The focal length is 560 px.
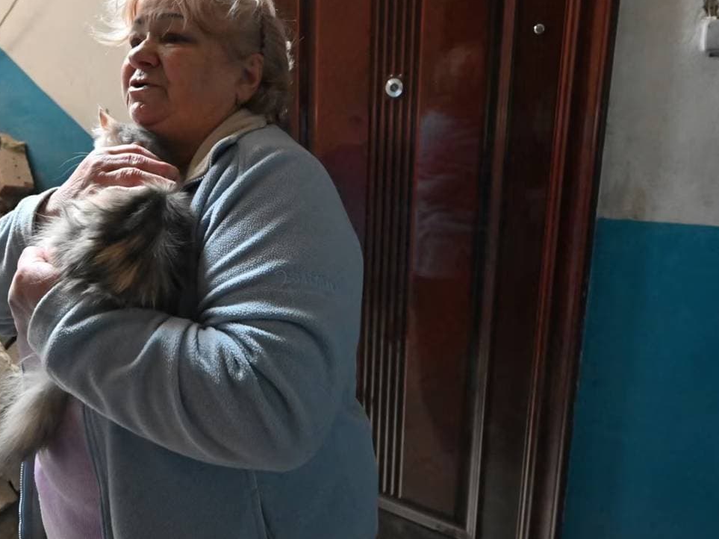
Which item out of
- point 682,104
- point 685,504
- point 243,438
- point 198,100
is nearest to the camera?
point 243,438

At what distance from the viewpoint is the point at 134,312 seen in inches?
26.1

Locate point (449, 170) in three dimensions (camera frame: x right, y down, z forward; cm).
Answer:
(22, -27, 153)

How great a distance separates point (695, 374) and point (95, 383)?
136cm

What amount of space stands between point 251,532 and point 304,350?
305mm

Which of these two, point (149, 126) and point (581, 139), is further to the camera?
point (581, 139)

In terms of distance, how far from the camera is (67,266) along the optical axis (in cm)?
68

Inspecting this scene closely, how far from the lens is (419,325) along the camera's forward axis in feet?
5.53

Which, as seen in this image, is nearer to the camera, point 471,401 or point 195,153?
point 195,153

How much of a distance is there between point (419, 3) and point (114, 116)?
1.19 meters

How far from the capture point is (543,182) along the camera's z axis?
1.47 metres

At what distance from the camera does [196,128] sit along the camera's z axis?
89 cm

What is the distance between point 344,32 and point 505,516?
1.41m

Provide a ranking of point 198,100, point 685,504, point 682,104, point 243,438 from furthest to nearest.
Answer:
point 685,504
point 682,104
point 198,100
point 243,438

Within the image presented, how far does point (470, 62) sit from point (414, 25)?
174 mm

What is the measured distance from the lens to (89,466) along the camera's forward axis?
834 mm

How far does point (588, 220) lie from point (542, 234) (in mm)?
105

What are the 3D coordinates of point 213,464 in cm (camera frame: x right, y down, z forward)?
(-20, 26, 76)

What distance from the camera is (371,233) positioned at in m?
1.65

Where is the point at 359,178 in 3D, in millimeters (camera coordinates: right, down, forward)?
(-14, -269, 1618)

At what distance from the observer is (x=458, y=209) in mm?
1550

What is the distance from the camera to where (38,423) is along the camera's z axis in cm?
83

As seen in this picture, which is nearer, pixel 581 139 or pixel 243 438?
pixel 243 438
